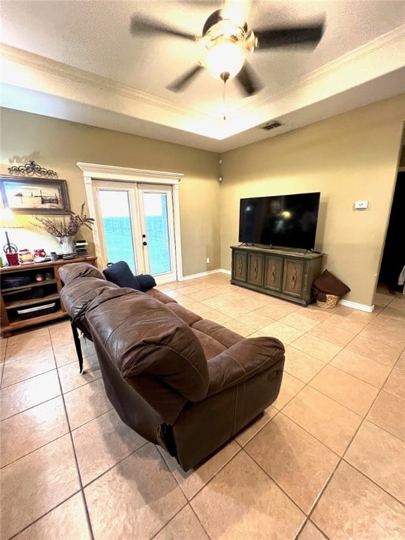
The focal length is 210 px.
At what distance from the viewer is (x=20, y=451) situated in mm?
1320

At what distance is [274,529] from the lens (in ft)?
3.16

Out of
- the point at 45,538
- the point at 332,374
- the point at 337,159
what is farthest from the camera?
the point at 337,159

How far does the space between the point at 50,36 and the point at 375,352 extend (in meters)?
4.33

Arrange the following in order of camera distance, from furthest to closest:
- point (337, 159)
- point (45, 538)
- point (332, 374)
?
1. point (337, 159)
2. point (332, 374)
3. point (45, 538)

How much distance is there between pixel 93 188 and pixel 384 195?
4140mm

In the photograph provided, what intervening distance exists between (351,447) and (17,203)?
413 cm

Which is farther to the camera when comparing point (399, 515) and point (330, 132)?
point (330, 132)

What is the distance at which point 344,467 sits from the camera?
1.20 metres

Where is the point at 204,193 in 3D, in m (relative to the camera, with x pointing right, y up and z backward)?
(0.05, 1.69, -4.73)

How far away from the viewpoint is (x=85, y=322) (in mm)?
1292

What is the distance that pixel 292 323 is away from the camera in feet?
9.20

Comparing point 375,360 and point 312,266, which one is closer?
point 375,360

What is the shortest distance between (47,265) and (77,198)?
3.88 ft

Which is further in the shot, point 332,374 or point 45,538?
point 332,374

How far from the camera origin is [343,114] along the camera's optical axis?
9.62ft

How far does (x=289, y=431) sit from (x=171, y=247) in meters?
3.66

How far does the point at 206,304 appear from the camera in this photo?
3.43 meters

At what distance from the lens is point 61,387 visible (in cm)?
180

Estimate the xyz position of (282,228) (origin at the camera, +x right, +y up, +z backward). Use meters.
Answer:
(1.32, 0.69, -3.52)

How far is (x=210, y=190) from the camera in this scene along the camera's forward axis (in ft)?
15.8

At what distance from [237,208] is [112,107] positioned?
2843mm

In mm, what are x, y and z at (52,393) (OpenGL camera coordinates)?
(-1233, -1013, -1753)
